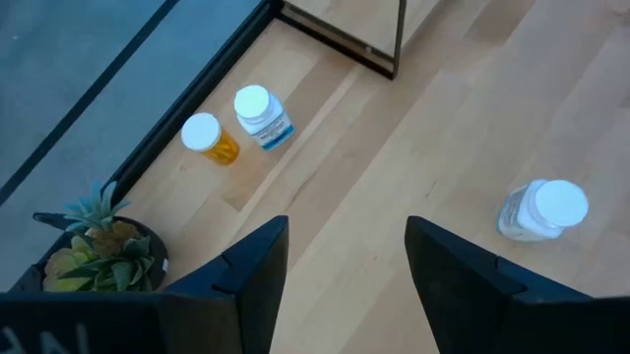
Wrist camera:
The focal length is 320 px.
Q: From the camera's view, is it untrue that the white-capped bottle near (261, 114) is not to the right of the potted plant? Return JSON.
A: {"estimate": "yes"}
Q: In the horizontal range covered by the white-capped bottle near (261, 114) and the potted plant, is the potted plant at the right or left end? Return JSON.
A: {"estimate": "left"}
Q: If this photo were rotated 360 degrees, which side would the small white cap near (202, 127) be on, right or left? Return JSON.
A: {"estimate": "left"}
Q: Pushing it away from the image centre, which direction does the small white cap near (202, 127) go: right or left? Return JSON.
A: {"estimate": "left"}
